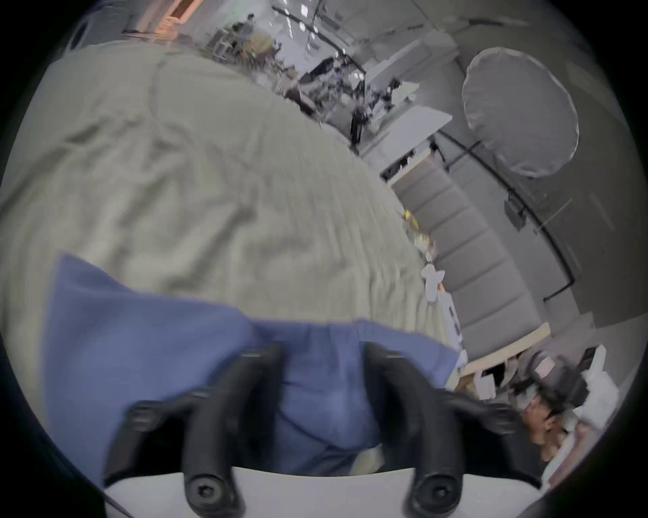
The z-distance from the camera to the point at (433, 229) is 33 inches.
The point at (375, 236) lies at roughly 17 inches from the camera.
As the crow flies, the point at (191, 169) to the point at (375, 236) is 15 inches.
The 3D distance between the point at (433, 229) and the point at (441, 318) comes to 19 inches.
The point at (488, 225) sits 25 inches from the camera.
